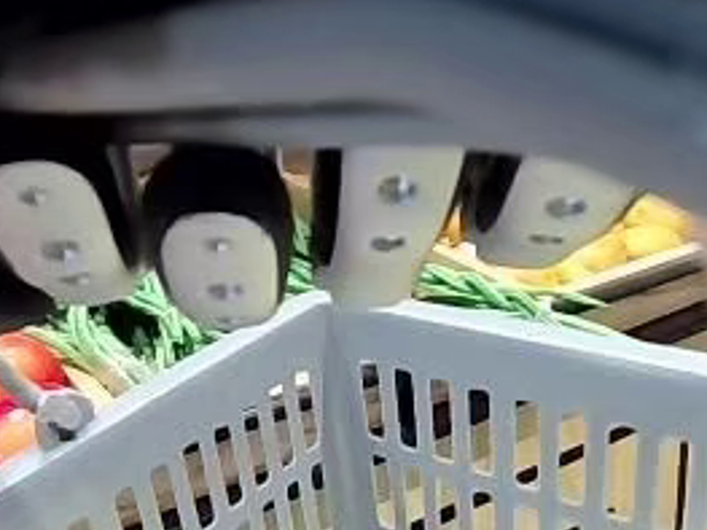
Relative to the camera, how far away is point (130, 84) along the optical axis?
0.07 m

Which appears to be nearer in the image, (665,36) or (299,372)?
(665,36)

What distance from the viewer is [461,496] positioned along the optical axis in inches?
11.55

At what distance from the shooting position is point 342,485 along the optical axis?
0.32m

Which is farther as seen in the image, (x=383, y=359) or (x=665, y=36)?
(x=383, y=359)

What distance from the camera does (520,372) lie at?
0.877ft

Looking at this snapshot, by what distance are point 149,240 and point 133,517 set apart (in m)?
0.20

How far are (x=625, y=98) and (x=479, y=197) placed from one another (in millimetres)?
20

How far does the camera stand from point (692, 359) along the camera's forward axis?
24.6 cm

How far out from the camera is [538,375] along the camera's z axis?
0.26 m

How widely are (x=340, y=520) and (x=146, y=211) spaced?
0.26m

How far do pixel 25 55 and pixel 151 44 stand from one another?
0.01 m

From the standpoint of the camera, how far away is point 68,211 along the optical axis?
0.08m

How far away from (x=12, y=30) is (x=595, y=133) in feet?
0.16

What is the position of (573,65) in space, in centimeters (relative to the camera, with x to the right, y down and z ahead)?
(1.6, -1.5, 6.6)

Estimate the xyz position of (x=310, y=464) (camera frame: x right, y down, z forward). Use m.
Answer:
(-0.016, 0.076, 0.305)

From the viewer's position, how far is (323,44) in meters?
0.07

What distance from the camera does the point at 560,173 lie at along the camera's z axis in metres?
0.08

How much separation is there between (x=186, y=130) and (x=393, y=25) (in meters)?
0.02

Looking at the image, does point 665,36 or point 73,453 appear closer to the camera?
point 665,36

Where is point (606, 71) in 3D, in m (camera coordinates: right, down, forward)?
(0.019, -0.015, 0.068)
